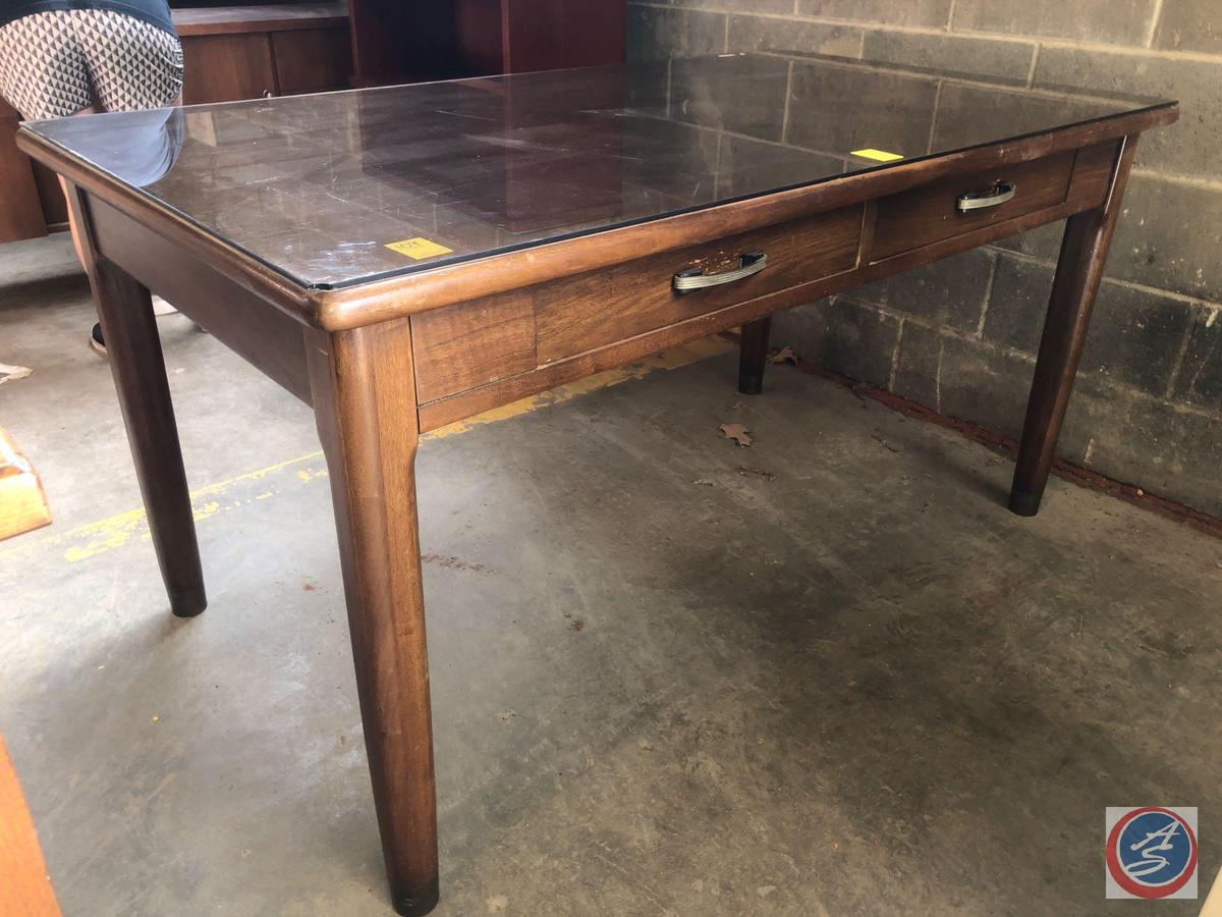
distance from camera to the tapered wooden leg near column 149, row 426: 2.3 m
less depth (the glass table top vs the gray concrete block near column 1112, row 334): the glass table top
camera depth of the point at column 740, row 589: 2.6 m
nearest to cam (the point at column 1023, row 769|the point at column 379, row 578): the point at column 379, row 578
